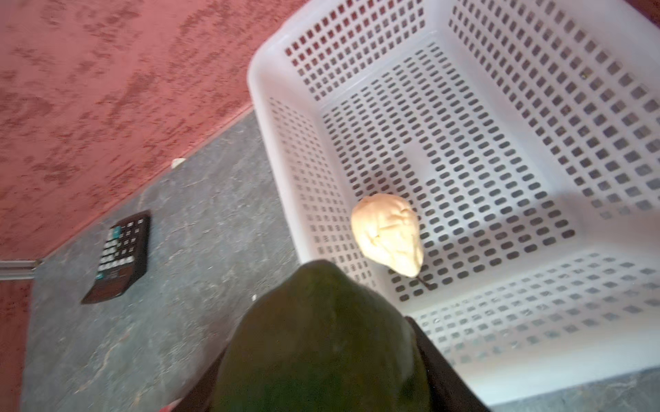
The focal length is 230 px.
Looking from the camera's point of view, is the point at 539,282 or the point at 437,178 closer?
the point at 539,282

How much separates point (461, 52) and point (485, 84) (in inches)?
1.96

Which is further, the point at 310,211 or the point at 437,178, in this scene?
the point at 437,178

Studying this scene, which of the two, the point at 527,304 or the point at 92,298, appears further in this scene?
the point at 92,298

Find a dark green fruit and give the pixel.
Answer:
(321, 342)

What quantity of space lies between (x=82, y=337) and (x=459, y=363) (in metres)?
0.68

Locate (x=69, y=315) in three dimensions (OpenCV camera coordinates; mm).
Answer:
(-555, 233, 499)

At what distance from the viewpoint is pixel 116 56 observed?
293 mm

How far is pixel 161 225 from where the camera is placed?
44.3 centimetres

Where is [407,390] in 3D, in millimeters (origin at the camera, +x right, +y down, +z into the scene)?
(22, 47, 62)

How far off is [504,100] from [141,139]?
54.4cm

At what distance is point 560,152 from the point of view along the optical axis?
0.21 metres

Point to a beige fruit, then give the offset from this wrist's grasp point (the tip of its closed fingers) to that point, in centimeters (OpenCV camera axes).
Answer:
(387, 233), offset (5.7, -2.2, 11.7)

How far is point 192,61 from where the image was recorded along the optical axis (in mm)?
331

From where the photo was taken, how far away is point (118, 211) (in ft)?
1.67

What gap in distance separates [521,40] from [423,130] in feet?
0.35

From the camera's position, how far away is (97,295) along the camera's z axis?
413 mm

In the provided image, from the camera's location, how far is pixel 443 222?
9.86 inches

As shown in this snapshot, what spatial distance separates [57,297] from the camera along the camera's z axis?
21.01 inches
